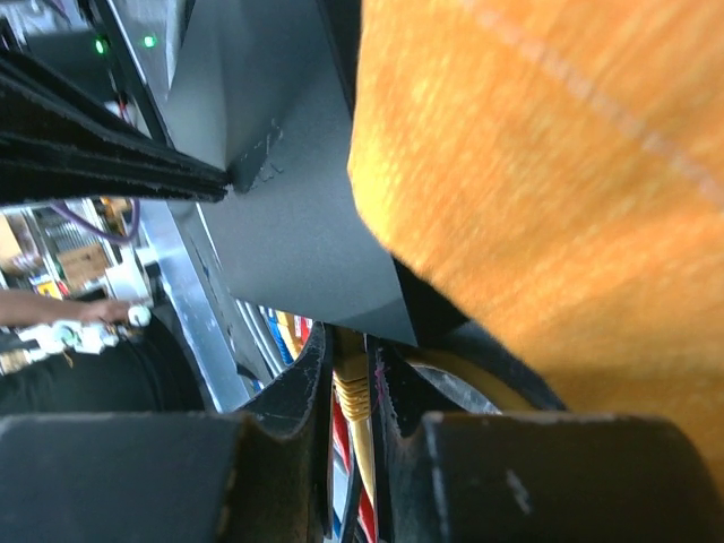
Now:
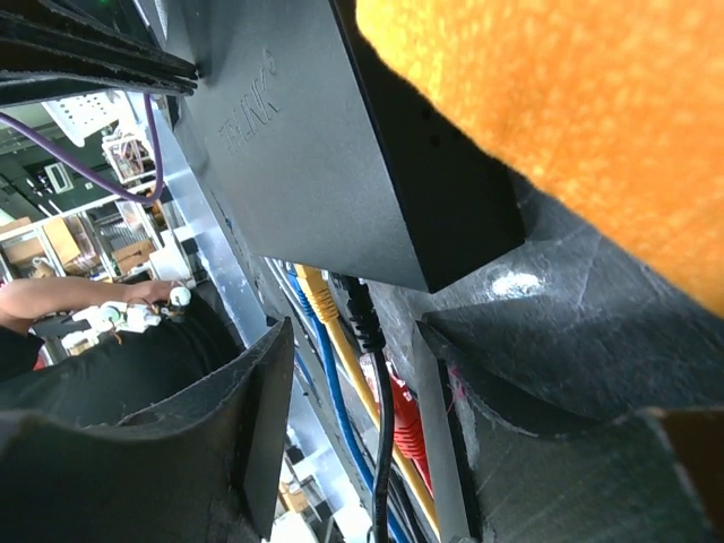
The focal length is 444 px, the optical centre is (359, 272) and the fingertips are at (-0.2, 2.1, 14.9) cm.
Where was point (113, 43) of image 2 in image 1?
[157, 163]
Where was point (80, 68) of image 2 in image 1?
[123, 189]
